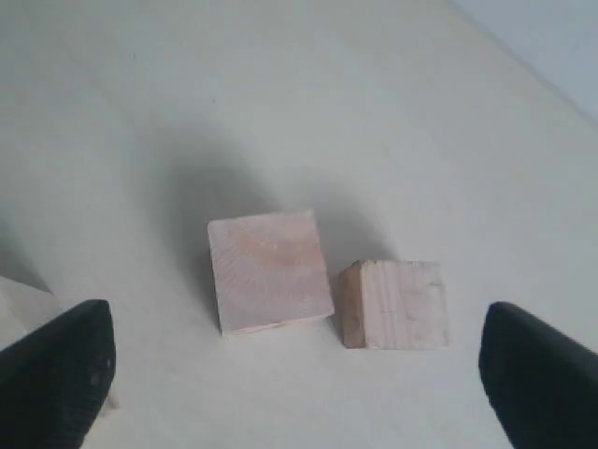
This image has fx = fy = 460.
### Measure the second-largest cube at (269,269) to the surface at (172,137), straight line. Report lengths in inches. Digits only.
5.3

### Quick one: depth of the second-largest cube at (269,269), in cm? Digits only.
24.7

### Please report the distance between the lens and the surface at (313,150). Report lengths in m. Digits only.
0.336

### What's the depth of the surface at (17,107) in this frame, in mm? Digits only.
317

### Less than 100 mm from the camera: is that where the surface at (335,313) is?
nope

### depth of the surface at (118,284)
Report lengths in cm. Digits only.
29.0

